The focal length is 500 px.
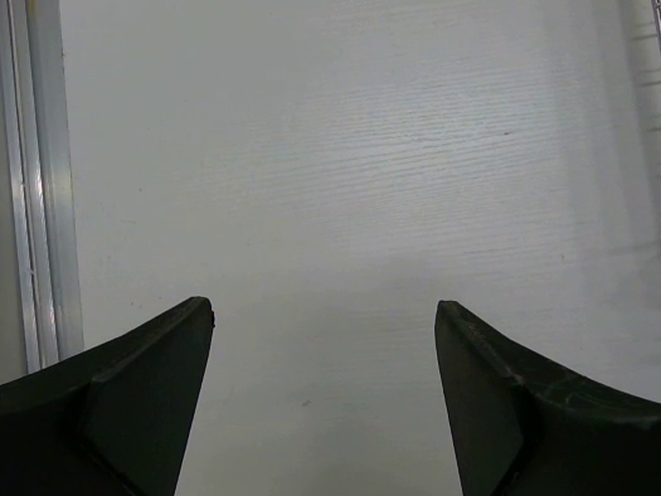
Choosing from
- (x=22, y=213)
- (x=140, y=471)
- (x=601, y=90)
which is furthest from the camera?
(x=22, y=213)

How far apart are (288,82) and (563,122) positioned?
0.182m

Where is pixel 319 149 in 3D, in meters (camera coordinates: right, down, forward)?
(-0.008, -0.066, 0.334)

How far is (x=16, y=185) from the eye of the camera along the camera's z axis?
1.294ft

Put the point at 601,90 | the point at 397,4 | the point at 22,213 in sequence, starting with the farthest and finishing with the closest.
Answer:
the point at 22,213 > the point at 397,4 > the point at 601,90

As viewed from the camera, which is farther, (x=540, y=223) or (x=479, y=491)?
(x=540, y=223)

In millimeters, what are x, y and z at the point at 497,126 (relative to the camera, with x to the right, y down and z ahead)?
(108, -78, 318)

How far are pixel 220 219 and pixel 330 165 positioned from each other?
84mm

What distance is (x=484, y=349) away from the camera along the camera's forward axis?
0.329 feet

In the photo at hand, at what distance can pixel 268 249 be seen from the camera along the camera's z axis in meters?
0.335

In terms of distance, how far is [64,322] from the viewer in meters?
0.361

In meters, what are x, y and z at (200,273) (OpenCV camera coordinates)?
(-0.089, 0.018, 0.341)

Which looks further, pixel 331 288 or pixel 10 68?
pixel 10 68

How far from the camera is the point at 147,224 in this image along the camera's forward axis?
1.145 ft

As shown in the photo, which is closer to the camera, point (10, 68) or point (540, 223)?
point (540, 223)

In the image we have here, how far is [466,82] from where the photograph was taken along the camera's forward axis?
1.058 ft

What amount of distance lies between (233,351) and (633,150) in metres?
0.289

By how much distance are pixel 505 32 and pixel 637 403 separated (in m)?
0.305

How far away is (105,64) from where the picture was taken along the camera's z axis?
0.361 meters

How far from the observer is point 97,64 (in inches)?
14.27

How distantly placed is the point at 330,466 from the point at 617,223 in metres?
0.240

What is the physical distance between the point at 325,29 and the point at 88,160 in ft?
0.632

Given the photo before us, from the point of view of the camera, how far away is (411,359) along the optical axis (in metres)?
0.318
